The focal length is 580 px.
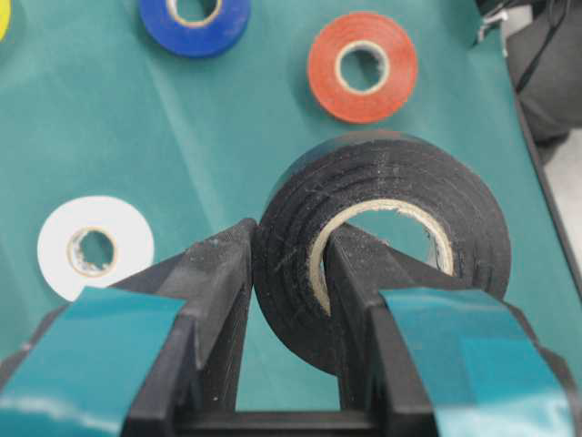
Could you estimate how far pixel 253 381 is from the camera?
42.9 cm

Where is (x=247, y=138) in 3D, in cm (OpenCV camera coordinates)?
(-2.6, -5.5, 41.8)

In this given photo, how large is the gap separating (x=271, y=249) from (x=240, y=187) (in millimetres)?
282

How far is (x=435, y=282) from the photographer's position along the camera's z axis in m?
0.11

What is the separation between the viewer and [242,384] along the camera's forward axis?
1.407 feet

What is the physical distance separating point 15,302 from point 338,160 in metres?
0.37

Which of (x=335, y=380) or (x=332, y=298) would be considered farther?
(x=335, y=380)

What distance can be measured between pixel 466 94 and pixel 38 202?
0.32 meters

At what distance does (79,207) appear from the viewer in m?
0.40

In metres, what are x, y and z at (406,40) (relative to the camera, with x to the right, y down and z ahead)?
(0.084, -0.119, 0.395)

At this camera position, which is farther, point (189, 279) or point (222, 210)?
point (222, 210)

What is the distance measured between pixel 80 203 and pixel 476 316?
36.2 centimetres

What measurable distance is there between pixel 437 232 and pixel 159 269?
6.5cm

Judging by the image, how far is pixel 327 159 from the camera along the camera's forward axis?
13.3 centimetres

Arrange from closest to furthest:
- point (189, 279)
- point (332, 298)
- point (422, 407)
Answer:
point (422, 407) → point (189, 279) → point (332, 298)

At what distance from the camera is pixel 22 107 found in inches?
16.41

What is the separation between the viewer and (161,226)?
42.2 cm

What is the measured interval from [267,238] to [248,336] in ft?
0.98

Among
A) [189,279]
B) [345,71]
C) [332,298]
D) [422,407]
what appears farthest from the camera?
[345,71]

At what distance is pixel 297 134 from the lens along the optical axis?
0.42 meters

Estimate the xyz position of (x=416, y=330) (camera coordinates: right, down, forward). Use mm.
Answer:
(19, 17, 83)

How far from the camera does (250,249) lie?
0.14 metres
